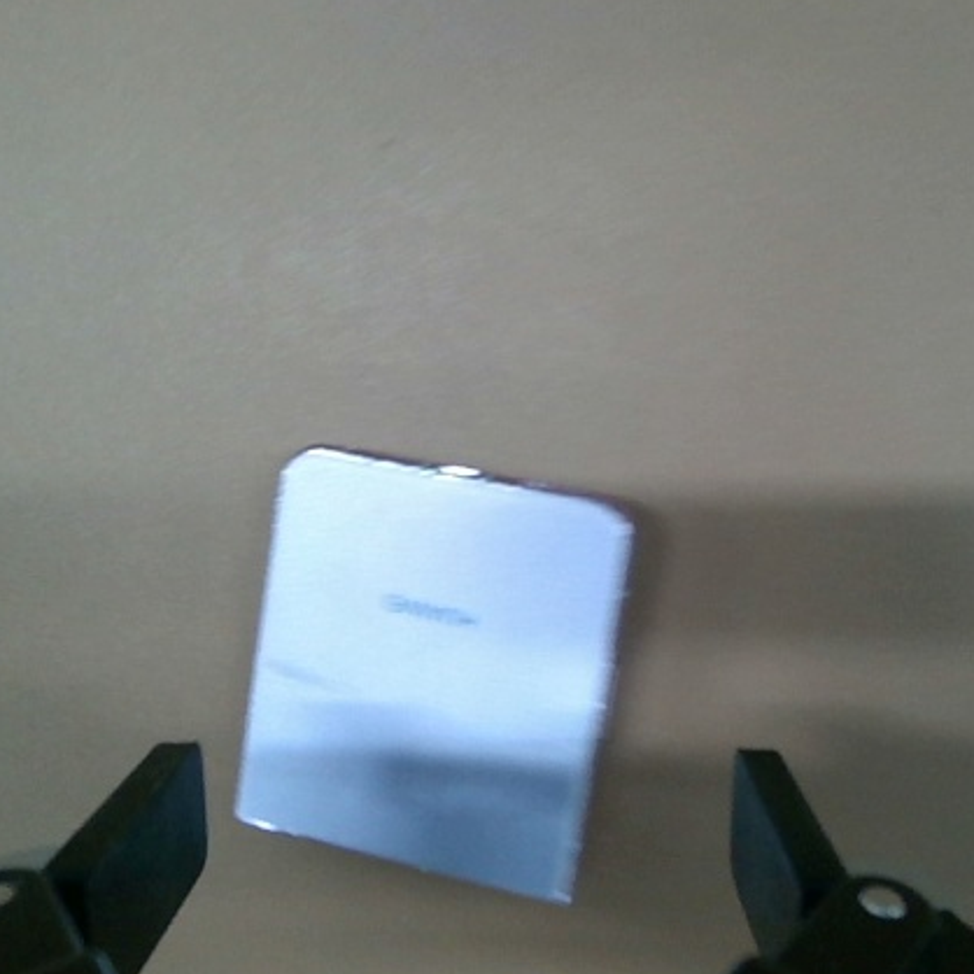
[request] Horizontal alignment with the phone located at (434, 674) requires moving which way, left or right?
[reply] Left
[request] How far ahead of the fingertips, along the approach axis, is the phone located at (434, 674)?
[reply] About 27 mm
